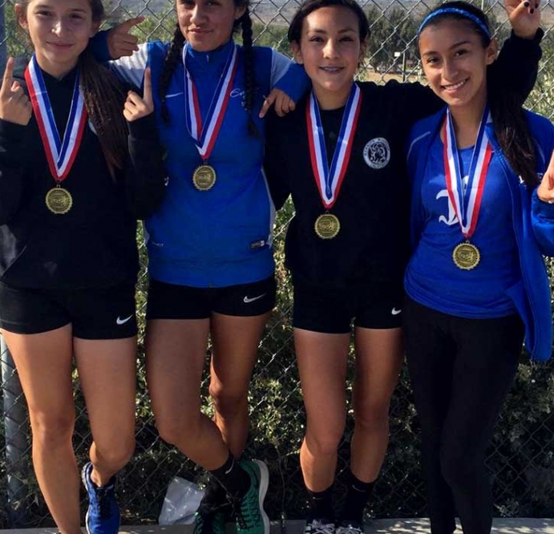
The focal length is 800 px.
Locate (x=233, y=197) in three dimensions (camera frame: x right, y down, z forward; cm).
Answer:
(-15, -24, 280)

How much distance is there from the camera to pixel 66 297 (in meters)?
2.69

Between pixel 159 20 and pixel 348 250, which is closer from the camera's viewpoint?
pixel 348 250

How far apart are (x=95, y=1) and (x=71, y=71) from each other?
9.9 inches

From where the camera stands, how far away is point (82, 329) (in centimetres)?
275

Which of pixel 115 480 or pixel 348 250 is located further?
pixel 115 480

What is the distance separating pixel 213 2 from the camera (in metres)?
2.75

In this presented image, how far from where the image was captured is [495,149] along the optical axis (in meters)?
2.58

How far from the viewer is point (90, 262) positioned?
2643mm

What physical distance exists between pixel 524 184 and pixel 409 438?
158 centimetres

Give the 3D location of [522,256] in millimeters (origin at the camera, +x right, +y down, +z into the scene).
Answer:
(778, -32, 2521)

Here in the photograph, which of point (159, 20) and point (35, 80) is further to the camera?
point (159, 20)

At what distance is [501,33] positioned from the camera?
4.64 meters

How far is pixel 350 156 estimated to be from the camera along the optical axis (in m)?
2.77

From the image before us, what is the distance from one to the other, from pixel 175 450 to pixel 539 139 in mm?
2087

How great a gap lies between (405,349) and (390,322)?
0.36 ft

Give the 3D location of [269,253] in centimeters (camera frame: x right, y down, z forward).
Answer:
(-3, -5, 297)

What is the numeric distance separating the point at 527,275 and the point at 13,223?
1.67 m

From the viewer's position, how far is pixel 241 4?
9.42ft

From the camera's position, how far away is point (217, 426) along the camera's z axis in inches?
126

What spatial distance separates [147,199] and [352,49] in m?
0.87
